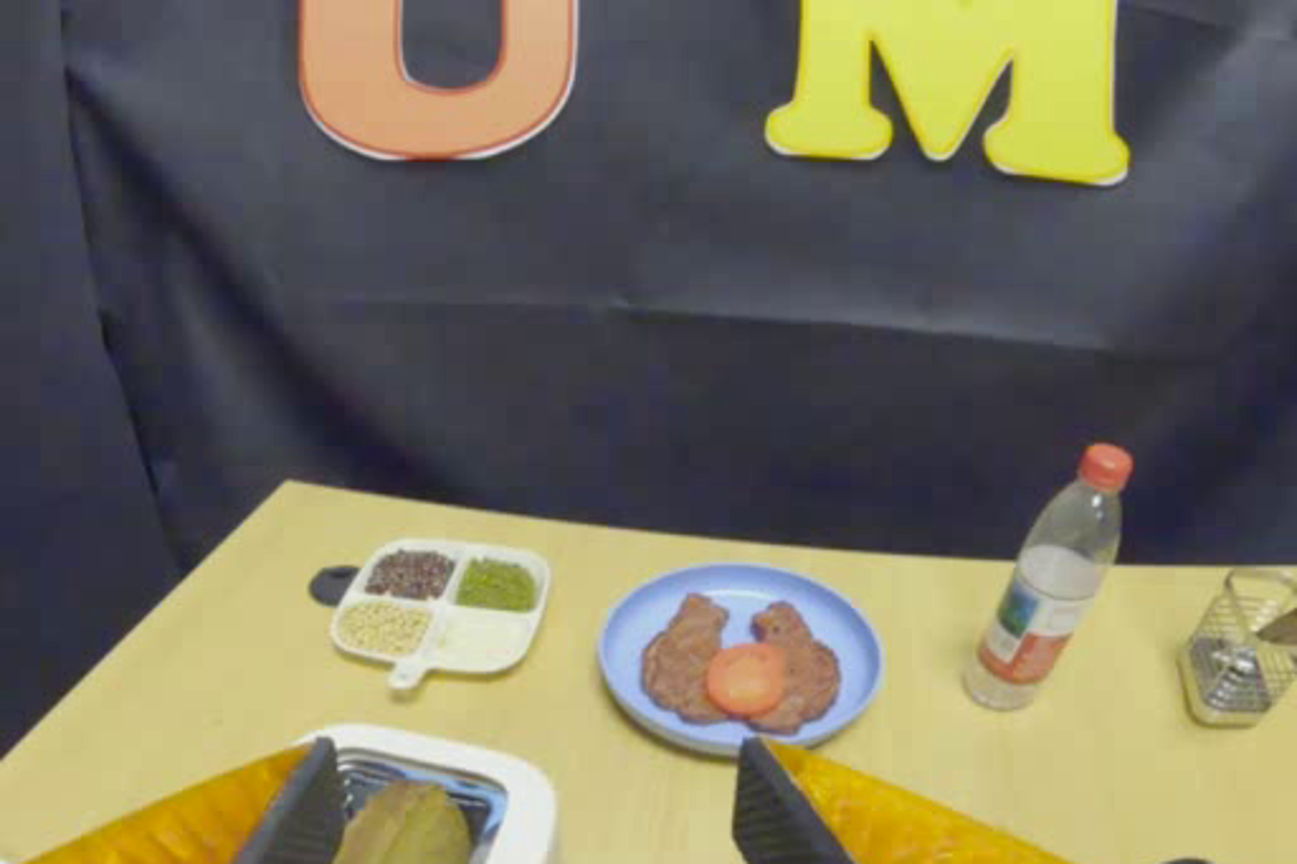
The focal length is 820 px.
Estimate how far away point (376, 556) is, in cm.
66.4
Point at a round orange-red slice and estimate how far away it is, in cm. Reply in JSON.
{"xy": [746, 680], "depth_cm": 51.4}
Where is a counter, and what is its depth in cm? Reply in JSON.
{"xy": [1136, 791], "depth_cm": 38.5}
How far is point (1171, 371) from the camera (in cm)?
67.1
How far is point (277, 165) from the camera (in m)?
0.747
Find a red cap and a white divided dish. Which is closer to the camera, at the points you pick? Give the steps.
Red cap: at (1105, 472), depth ≈ 40.7 cm
White divided dish: at (442, 604), depth ≈ 60.6 cm
Comparison: 40.7 < 60.6
Closer: red cap
